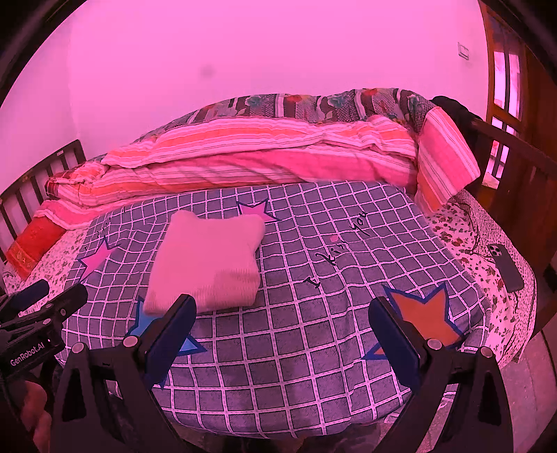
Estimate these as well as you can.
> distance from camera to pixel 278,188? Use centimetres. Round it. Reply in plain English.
In this image, the depth of pixel 278,188 is roughly 57 centimeters.
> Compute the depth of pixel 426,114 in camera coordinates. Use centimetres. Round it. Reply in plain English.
By my estimate, pixel 426,114 is 43 centimeters from the camera.
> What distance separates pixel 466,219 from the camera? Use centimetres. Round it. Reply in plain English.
Along the camera's viewing axis, pixel 466,219 is 45 centimeters out.
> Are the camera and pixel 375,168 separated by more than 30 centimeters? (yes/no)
yes
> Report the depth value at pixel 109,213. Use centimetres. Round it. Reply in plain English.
The depth at pixel 109,213 is 54 centimeters.
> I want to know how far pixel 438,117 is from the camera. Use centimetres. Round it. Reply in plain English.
Measured from the camera, pixel 438,117 is 40 centimeters away.
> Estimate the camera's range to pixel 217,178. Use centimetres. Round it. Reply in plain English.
The z-distance from the camera to pixel 217,178 is 59 centimeters.
